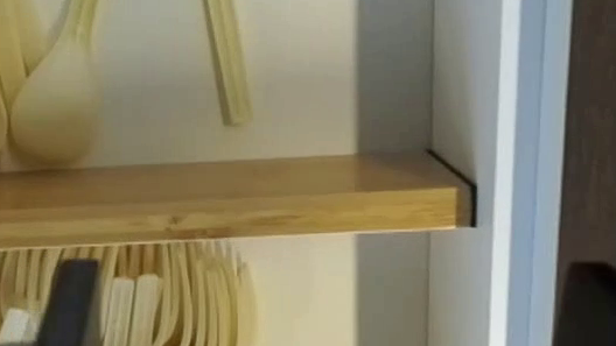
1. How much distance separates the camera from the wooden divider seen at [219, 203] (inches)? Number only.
12.4
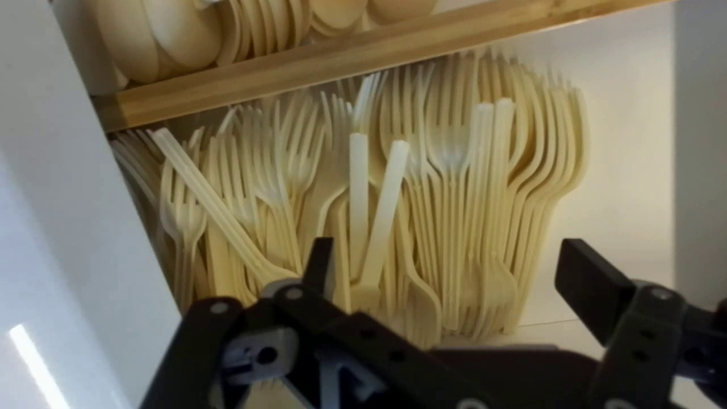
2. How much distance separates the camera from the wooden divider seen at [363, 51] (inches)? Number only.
6.7
